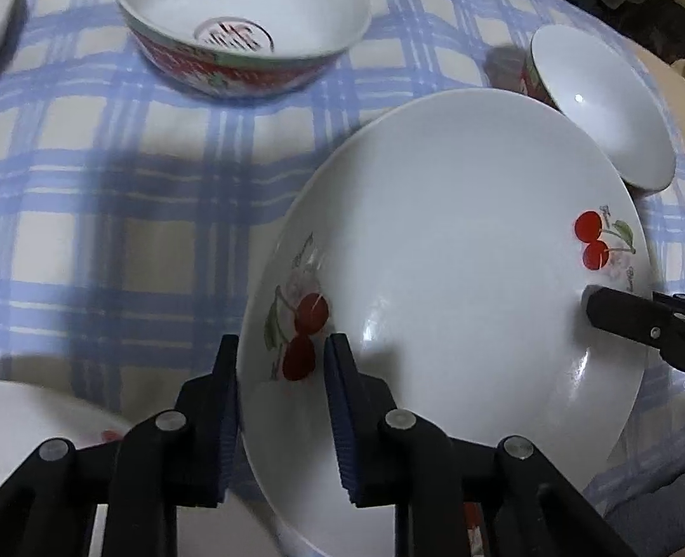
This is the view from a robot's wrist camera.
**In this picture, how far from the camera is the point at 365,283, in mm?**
From the lens, the point at 365,283 is about 136 mm away.

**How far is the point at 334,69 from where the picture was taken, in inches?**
The point at 334,69 lies at roughly 7.0 in from the camera.

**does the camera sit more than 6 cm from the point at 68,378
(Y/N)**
Y

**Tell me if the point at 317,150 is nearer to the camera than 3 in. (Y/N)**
N

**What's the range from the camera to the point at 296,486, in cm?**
The depth of the point at 296,486 is 11.1 cm.

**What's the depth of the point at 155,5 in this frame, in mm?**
From the lens, the point at 155,5 is about 138 mm away.

